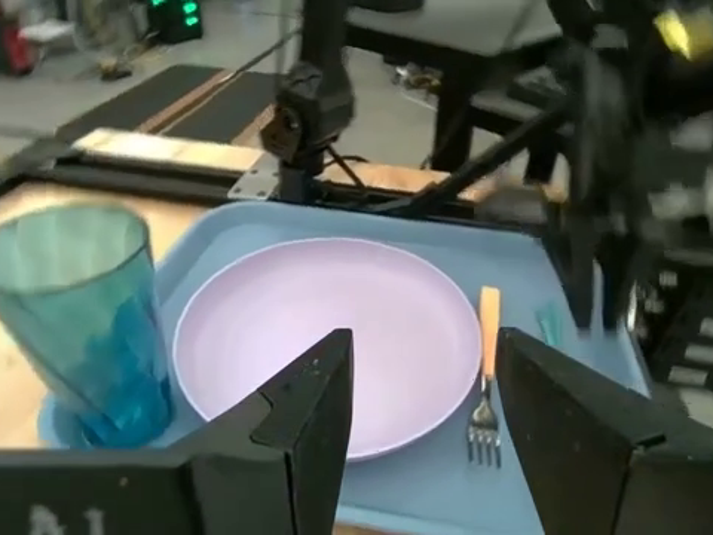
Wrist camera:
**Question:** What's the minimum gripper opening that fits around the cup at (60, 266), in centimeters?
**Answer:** 8.1 cm

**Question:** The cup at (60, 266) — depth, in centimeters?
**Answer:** 29.7 cm

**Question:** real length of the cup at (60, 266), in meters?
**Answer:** 0.160 m

